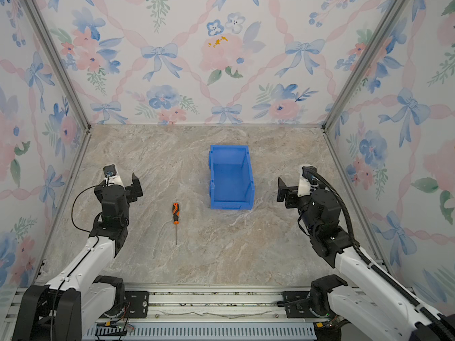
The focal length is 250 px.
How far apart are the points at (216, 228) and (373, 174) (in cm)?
62.6
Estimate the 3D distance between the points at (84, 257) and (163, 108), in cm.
79.0
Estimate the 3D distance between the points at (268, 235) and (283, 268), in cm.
11.3
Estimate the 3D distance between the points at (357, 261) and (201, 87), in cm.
82.4
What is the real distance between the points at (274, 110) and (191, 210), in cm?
62.4
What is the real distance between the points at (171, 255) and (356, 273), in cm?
53.3
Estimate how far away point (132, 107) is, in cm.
117.9
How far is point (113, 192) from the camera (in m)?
0.658
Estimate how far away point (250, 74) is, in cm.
105.0
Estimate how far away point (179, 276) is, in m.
0.809
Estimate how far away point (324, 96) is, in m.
1.127
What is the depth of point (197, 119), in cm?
123.8
